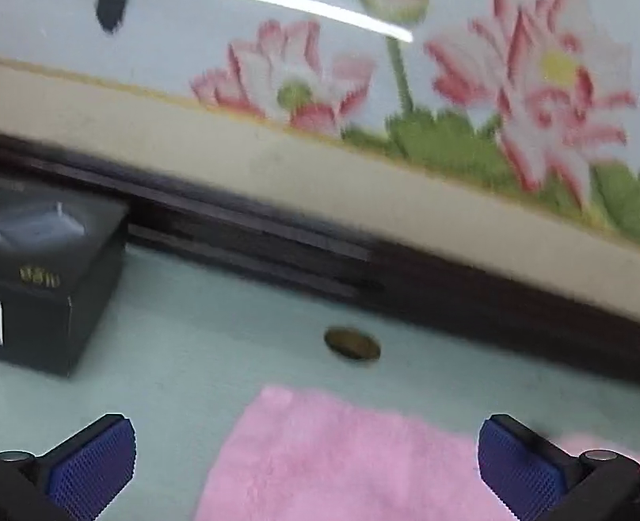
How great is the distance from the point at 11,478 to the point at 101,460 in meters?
0.03

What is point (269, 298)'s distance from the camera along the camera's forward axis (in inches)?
13.44

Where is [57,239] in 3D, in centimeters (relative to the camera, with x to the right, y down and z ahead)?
(-11.9, -1.0, 25.0)

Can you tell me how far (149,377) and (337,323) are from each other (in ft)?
0.40

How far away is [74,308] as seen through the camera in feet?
0.74

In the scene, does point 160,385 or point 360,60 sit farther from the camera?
point 360,60

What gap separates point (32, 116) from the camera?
331 millimetres

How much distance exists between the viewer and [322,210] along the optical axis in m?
0.34

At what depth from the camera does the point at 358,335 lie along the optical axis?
0.33 m

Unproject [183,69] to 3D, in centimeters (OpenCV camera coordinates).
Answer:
(-7.9, -11.1, 32.4)

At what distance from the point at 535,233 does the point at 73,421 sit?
10.80 inches

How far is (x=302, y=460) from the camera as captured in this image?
0.767 feet

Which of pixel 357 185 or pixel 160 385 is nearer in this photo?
pixel 160 385

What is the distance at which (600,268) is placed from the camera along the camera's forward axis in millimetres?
346

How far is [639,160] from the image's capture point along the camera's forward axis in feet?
1.08

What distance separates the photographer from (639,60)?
31.3cm

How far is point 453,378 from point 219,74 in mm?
218

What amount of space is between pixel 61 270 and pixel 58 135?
0.14 m

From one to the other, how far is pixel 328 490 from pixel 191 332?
115 millimetres

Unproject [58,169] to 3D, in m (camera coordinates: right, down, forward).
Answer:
(-0.157, -0.056, 0.328)

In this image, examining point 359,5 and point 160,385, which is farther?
point 359,5
